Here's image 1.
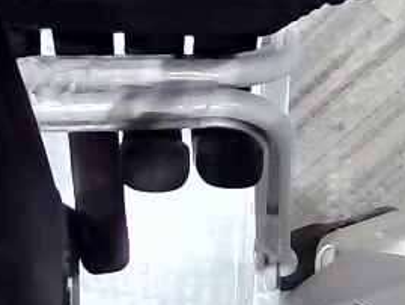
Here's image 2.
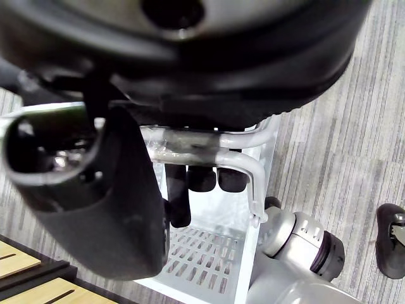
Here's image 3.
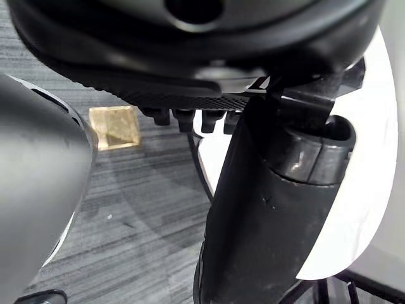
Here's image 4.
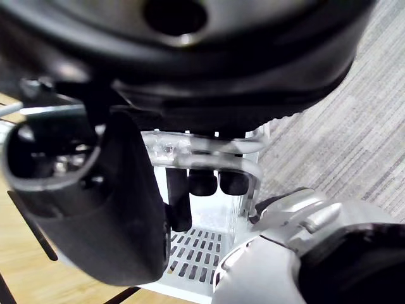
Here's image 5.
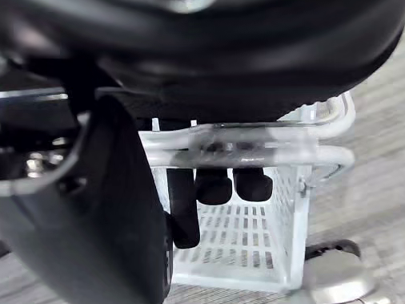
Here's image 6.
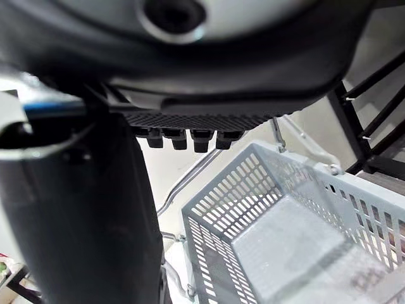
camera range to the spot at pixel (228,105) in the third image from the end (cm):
6.0
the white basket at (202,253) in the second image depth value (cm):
34.8
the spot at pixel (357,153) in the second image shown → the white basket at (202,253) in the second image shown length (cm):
53.1
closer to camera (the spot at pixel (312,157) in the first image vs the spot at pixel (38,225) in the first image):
spot at pixel (38,225) in the first image
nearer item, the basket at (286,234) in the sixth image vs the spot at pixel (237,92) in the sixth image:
spot at pixel (237,92) in the sixth image
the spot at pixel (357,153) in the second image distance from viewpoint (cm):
55.8
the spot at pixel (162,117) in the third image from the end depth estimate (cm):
6.4
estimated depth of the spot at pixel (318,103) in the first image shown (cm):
65.5
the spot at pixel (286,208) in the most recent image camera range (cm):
51.7
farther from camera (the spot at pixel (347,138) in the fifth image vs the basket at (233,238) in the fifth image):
spot at pixel (347,138) in the fifth image
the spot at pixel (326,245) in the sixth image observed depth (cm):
39.4
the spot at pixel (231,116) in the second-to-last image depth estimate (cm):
8.3
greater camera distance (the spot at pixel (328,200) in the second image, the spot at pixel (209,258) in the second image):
spot at pixel (328,200) in the second image
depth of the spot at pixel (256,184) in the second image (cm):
10.5
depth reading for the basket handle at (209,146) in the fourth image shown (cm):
9.0
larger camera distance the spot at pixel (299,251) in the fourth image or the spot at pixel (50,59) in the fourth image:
spot at pixel (299,251) in the fourth image
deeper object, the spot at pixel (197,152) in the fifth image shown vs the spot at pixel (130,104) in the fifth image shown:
spot at pixel (197,152) in the fifth image shown
